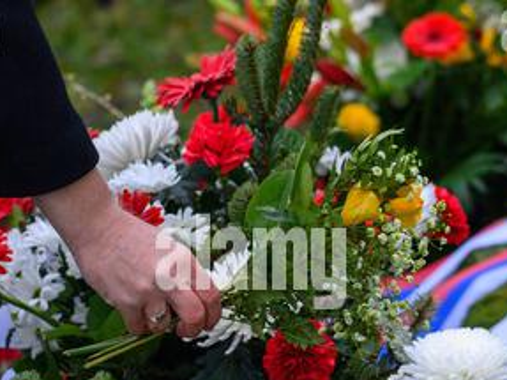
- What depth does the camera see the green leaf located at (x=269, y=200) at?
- 149.7 cm
